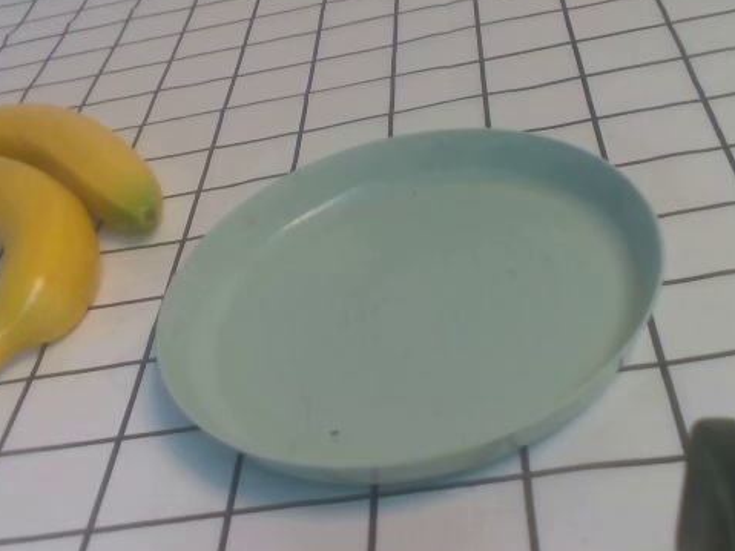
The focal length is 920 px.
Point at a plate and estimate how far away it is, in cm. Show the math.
Position in the image: (418, 301)
Endpoints: (159, 358), (662, 258)
Apparent size = √((662 - 159)² + (358 - 258)²) = 513 px
Actual size ≈ 17.9 cm
Depth = focal length · actual size / apparent size = 920 · 17.9 / 513 = 32.1 cm
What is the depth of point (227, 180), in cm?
44.4
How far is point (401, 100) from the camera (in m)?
0.468
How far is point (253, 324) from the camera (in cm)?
35.2
